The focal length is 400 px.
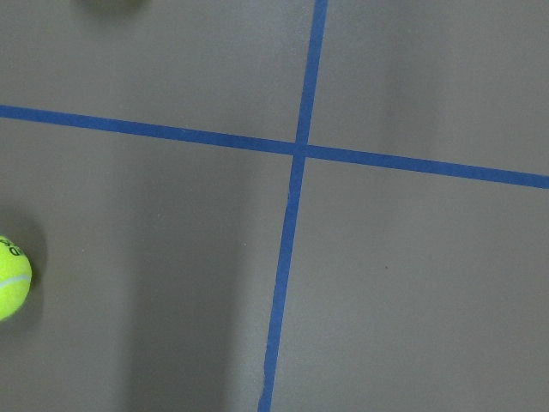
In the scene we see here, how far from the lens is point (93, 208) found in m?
0.33

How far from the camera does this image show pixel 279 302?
0.32 m

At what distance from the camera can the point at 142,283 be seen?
32.6 cm

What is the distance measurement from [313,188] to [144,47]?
178mm

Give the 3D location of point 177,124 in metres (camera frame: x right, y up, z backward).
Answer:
(-0.079, 0.065, -0.321)

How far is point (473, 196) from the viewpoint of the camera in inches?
12.38

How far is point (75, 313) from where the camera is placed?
0.33m

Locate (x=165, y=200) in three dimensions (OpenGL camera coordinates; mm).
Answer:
(-89, 3, -323)

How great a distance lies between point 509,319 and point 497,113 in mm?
165

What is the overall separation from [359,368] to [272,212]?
0.480ft

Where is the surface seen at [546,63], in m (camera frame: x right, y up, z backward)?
(0.213, 0.110, -0.308)

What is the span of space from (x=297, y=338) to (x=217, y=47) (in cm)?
24.4

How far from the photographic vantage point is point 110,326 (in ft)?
1.08

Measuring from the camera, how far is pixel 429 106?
1.025ft

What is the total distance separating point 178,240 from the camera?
0.32 meters

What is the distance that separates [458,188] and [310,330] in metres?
0.17

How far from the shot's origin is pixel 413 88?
1.025ft

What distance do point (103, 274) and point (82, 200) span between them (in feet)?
0.21
